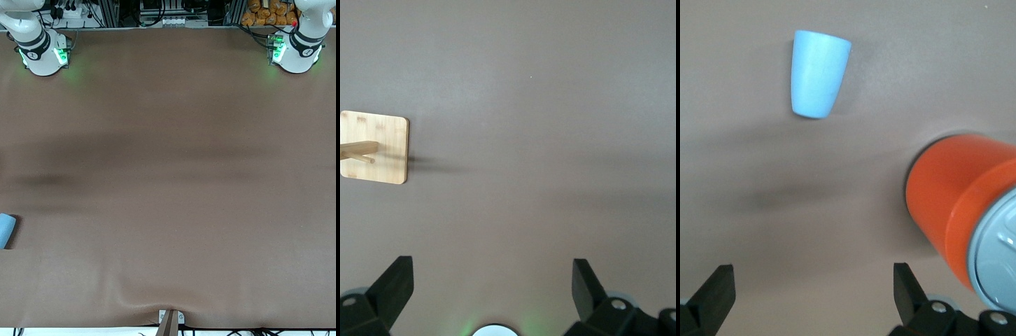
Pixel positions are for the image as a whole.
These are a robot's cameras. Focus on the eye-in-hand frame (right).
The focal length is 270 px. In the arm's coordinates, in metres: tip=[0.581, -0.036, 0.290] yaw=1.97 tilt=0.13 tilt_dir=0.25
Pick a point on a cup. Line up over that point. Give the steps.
Cup: at (818, 73)
Spot straight below the gripper: (827, 162)
Error right in the picture: about -0.007 m
Error up in the picture: about 0.133 m
Picture right, in the arm's axes = (cos(yaw), sin(yaw)) = (cos(1.97), sin(1.97)) = (-0.389, 0.921)
Picture up, in the arm's axes = (-sin(yaw), cos(yaw)) = (-0.921, -0.389)
Move = error right * picture right + error up * picture up = -0.007 * (-0.389, 0.921) + 0.133 * (-0.921, -0.389) = (-0.120, -0.058) m
New position = tip + move = (0.581, -0.036) + (-0.120, -0.058) = (0.461, -0.094) m
Distance to move = sqrt((-0.120)^2 + (-0.058)^2) = 0.133 m
Lined up before the move (within 0.02 m)? 0.133 >= 0.02, so no
